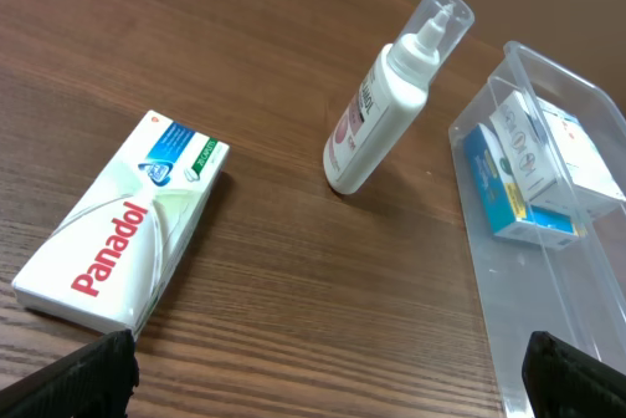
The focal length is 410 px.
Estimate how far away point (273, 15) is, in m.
0.399
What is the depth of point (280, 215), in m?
0.267
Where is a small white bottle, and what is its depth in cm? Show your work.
Location: (388, 102)
Opposite edges: (366, 75), (421, 109)
Apparent span = √((421 - 366)² + (109 - 75)²) = 65 px
True span ≈ 4.0 cm
Depth = focal length · true span / apparent span = 410 · 4.0 / 65 = 25.2 cm
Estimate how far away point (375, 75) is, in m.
0.240
